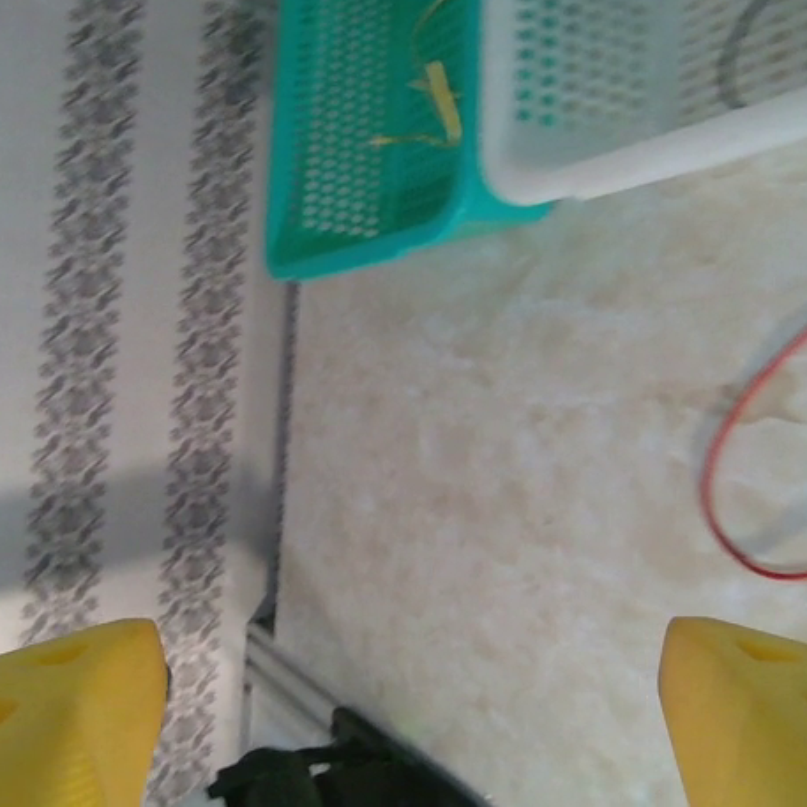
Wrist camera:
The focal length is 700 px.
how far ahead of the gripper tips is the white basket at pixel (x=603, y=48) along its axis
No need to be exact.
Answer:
35 centimetres
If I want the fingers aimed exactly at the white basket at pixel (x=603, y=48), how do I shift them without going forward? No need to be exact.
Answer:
right 11 centimetres, up 8 centimetres
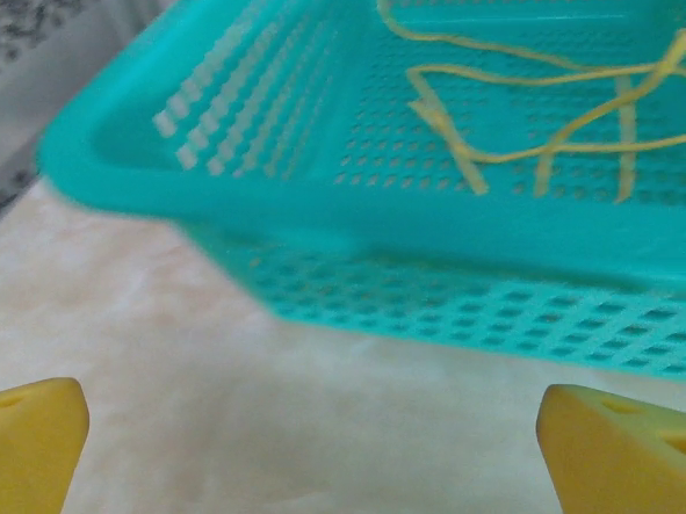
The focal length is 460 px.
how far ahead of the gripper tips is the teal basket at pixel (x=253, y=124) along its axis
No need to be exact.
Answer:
13 centimetres
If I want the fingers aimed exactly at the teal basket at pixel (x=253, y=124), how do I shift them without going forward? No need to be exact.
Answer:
left 3 centimetres, up 3 centimetres
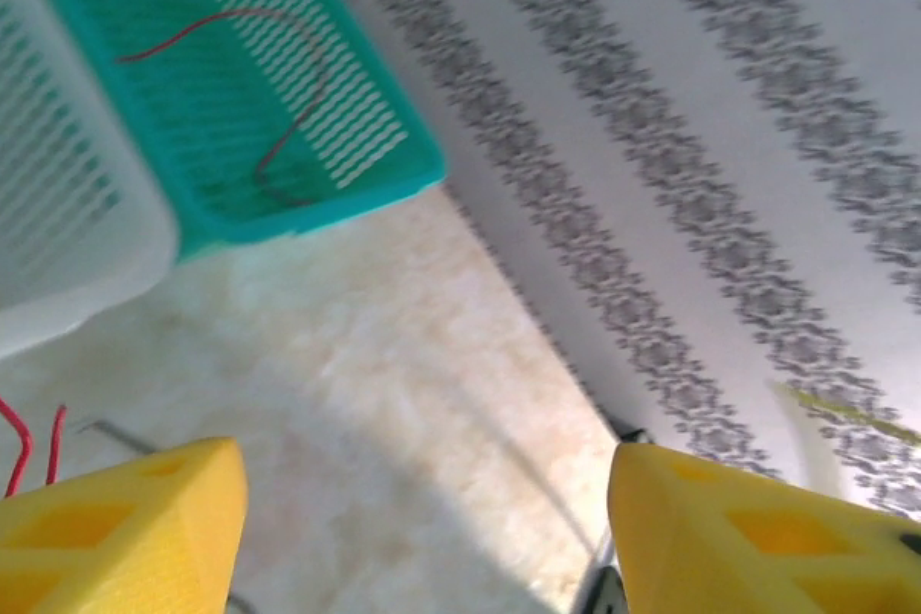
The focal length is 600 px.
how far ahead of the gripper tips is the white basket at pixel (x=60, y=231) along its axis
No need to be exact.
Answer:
21 centimetres
